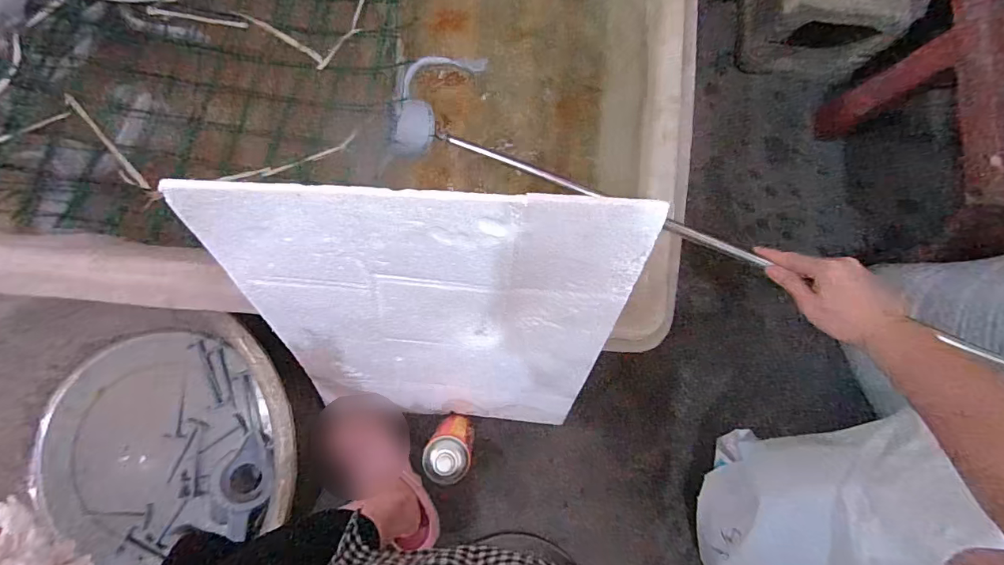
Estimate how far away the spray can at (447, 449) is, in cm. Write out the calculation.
Endpoints: (449, 414), (449, 485)
True span: about 10.7 cm
Span in pixels = 485 - 414 = 71 px
Focal length: about 460 px
Depth = focal length * true span / span in pixels = 460 * 10.7 / 71 = 69.3 cm
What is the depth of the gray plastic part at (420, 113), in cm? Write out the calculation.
Endpoints: (467, 59), (398, 153)
True span: about 17.3 cm
Span in pixels = sqrt((467 - 398)^2 + (153 - 59)^2) = 117 px
Depth = focal length * true span / span in pixels = 460 * 17.3 / 117 = 68.0 cm
